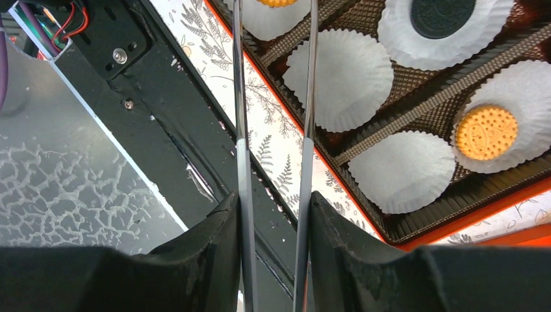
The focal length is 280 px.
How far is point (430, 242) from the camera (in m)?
0.247
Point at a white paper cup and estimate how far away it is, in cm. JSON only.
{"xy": [402, 170], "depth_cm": 28.0}
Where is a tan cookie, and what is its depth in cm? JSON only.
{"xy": [486, 131], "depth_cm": 24.5}
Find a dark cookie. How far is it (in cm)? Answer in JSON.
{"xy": [440, 16], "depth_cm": 22.1}
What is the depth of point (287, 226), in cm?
33.3
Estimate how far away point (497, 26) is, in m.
0.215
